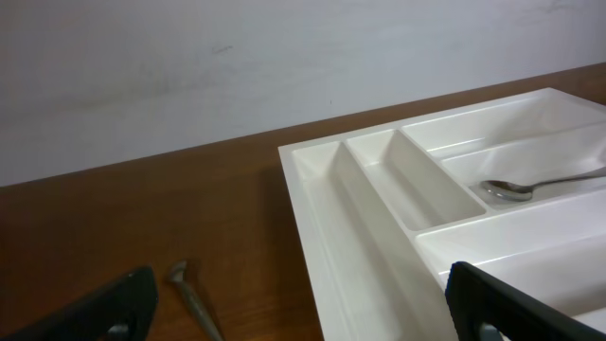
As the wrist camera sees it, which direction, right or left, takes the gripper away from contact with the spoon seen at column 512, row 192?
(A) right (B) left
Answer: B
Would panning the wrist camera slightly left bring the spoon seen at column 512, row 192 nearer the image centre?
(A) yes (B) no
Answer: B
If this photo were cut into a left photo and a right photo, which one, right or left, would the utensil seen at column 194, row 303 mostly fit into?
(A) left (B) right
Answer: A
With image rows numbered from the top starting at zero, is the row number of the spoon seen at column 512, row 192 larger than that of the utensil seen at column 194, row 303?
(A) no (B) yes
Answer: A
